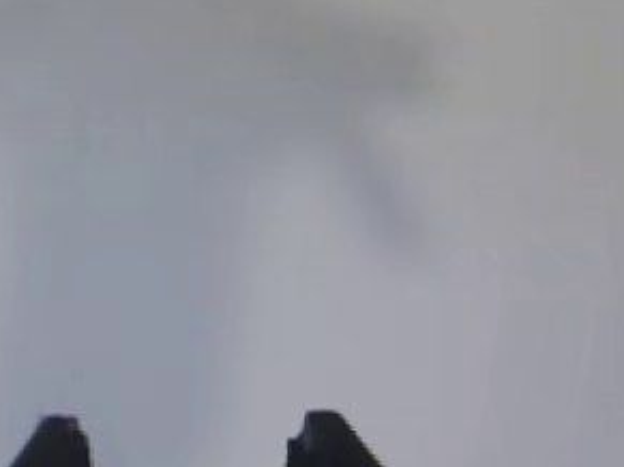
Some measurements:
(1) How far off is the surface at x=517, y=76 from whoever took this picture, in metres? A rough figure will do. Digits only.
Solution: 0.34
(2) Please estimate how far the surface at x=406, y=11 lies from the surface at x=462, y=330. Measure in metres. A rough figure will do. Digits only.
Solution: 0.10
(3) Is the separation between the surface at x=614, y=114 and the camera under 0.2 m?
Solution: No.
(4) I'm wondering how far the surface at x=610, y=26 is from the surface at x=517, y=76. Measure in metres. A rough figure will do. Digits only.
Solution: 0.03
(5) Is the separation between the surface at x=462, y=330 and the camera under 0.1 m?
Solution: No.
(6) Looking at this photo, what's the depth of the surface at x=65, y=213, in metres? A rough figure will do. Digits only.
Solution: 0.32
(7) How far does the surface at x=417, y=281 lie from the point of view of this shot, in metres? A rough figure will do. Digits only.
Solution: 0.33
(8) Report the depth value at the surface at x=610, y=26. Measure in metres. A rough figure will do. Digits only.
Solution: 0.34
